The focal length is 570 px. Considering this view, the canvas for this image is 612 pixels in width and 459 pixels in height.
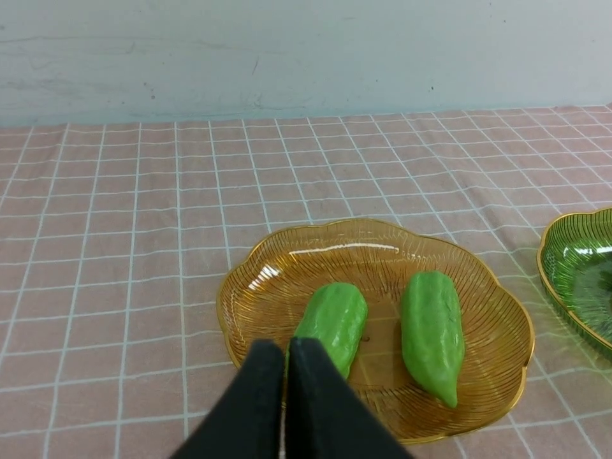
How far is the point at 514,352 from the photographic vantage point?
458 mm

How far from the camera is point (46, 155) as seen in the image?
711mm

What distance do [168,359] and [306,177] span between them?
1.040 feet

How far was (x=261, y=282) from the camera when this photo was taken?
1.663 feet

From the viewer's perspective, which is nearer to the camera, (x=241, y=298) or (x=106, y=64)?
(x=241, y=298)

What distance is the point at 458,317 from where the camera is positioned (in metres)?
0.463

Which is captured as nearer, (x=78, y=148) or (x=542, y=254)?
(x=542, y=254)

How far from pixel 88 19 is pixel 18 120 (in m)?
0.178

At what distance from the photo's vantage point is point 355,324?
447mm

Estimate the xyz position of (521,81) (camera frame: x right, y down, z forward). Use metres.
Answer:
(0.323, -0.222, 0.891)

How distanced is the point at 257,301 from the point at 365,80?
452 mm

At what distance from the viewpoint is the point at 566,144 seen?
818 mm

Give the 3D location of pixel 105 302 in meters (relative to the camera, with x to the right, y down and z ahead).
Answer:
(-0.180, 0.066, 0.509)

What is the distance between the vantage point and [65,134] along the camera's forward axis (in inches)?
29.81

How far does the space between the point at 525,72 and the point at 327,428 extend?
2.955 feet

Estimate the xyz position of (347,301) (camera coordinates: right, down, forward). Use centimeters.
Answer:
(3.2, 5.7, 45.5)

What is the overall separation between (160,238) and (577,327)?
39.1 cm

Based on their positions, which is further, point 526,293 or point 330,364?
point 526,293

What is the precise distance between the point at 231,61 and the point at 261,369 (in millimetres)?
726

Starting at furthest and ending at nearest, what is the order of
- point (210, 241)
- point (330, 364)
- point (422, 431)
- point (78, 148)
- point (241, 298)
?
point (78, 148) > point (210, 241) > point (241, 298) > point (422, 431) > point (330, 364)

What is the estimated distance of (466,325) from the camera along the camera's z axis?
50.4cm

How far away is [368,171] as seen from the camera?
725 millimetres

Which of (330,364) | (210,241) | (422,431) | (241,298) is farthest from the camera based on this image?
(210,241)
